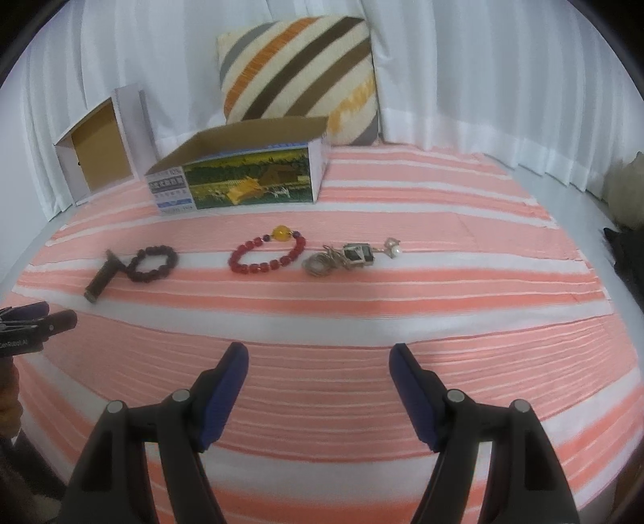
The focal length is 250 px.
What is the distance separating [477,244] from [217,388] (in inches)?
11.14

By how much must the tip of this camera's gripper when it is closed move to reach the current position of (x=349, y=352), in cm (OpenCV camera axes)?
(2.1, 1.4, 3.4)

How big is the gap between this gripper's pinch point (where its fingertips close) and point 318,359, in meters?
0.036

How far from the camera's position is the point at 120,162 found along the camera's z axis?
0.578 meters

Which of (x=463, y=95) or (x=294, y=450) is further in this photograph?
(x=463, y=95)

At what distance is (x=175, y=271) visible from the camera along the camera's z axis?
239mm

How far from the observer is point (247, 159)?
0.275 metres

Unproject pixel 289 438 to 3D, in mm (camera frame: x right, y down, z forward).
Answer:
(-17, 94, 122)

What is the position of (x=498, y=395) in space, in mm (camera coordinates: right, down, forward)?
(125, 81, 122)

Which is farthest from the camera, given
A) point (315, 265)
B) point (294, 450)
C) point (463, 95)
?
point (463, 95)

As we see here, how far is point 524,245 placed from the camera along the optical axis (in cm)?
23.4

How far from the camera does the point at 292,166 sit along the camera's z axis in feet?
0.919

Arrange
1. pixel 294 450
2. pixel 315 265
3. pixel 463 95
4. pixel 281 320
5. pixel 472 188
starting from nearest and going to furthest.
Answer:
1. pixel 294 450
2. pixel 281 320
3. pixel 315 265
4. pixel 472 188
5. pixel 463 95

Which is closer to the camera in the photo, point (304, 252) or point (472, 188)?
point (304, 252)

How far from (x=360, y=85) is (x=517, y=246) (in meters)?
0.463

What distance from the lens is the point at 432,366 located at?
5.81 inches

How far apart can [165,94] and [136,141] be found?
0.161 metres

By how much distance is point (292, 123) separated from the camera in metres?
0.397

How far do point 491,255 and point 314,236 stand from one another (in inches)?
7.90

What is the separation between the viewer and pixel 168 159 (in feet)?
1.147

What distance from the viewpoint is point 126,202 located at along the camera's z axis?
441 millimetres

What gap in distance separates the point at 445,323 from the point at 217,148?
51.1 cm

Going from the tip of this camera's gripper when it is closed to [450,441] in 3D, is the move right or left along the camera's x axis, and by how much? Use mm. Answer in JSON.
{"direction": "right", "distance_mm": 36}

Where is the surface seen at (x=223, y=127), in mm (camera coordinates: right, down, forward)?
(-189, -304, 406)

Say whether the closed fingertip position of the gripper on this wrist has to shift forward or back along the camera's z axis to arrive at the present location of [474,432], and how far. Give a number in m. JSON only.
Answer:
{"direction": "back", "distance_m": 0.078}

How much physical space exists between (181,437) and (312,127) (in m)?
0.478
